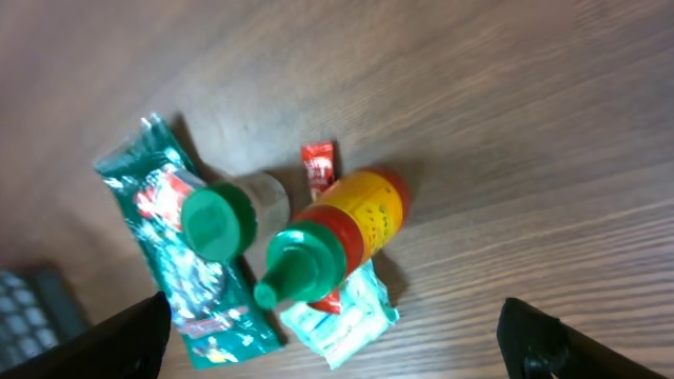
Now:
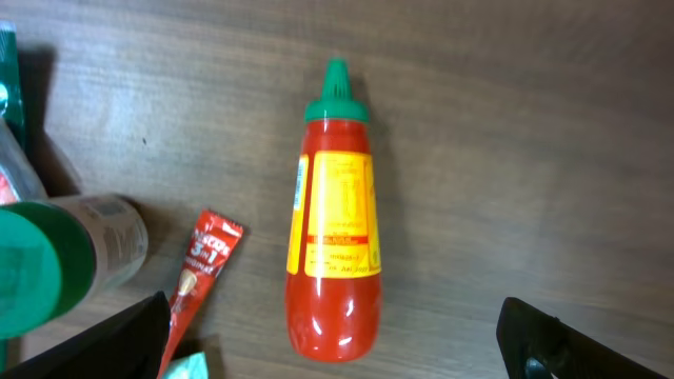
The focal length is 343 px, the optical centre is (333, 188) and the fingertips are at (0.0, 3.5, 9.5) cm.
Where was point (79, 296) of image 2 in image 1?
[253, 232]
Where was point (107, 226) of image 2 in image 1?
[250, 183]
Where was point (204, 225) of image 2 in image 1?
[308, 156]
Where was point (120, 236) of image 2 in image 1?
[260, 187]
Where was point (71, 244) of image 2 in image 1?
[236, 199]
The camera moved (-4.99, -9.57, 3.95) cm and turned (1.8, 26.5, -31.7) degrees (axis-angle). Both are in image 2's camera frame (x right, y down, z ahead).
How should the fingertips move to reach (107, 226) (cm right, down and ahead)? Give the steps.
Same point in image 1: (250, 183)
Lens distortion: small
Corrected for the turn = (250, 183) rotated by (-1.8, -26.5, 31.7) degrees = (73, 89)
Parallax in y = 89 − 226 = -137 px
Pixels from centre = 89 − 188 = -99 px
Depth = (focal length × move down − pixels from centre × move ahead) ÷ parallax = (343 × (-9.57) − (-99) × 3.95) ÷ (-137) = (-3282.51 − (-391.05)) ÷ (-137) = -2891.46 ÷ (-137) = 21.1 cm
Right of the camera ≈ -14.1 cm
Down from the camera ≈ 2.4 cm
From the fingertips = (right, down, depth) − fingertips = (-14.1, 2.4, 21.1) − (0.0, 3.5, 9.5) = (-14.1, -1.1, 11.6) cm
Between the fingers? no
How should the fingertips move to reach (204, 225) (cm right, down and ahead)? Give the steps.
Same point in image 1: (308, 156)
Lens distortion: small
Corrected for the turn = (308, 156) rotated by (-1.8, -26.5, 31.7) degrees = (162, 106)
Parallax in y = 106 − 225 = -119 px
Pixels from centre = 106 − 188 = -82 px
Depth = (focal length × move down − pixels from centre × move ahead) ÷ parallax = (343 × (-9.57) − (-82) × 3.95) ÷ (-119) = (-3282.51 − (-323.9)) ÷ (-119) = -2958.61 ÷ (-119) = 24.9 cm
Right of the camera = (x − centre x) × depth ÷ focal length = (204 − 333) × 24.9 ÷ 343 = -9.4 cm
Down from the camera = (y − centre y) × depth ÷ focal length = (225 − 188) × 24.9 ÷ 343 = 2.7 cm
From the fingertips = (right, down, depth) − fingertips = (-9.4, 2.7, 24.9) − (0.0, 3.5, 9.5) = (-9.4, -0.8, 15.4) cm
Between the fingers? no
